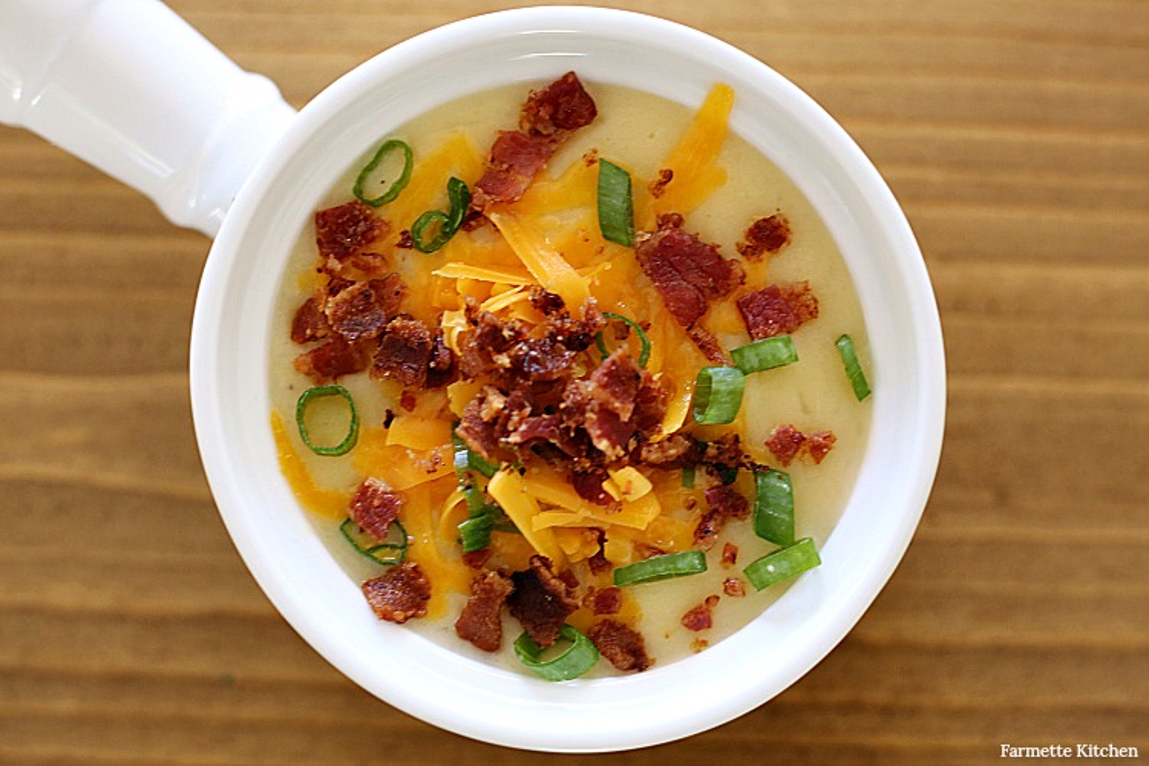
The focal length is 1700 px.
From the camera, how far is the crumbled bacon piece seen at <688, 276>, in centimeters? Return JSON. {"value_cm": 27.3}
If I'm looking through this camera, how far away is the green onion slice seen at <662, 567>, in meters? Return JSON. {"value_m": 0.277}
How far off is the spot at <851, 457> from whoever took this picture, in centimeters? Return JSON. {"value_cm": 28.3}
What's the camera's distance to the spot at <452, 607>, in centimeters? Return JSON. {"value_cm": 28.4}
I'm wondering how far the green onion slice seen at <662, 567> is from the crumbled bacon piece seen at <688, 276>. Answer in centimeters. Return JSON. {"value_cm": 4.7}
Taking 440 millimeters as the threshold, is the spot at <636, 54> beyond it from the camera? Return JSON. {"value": false}
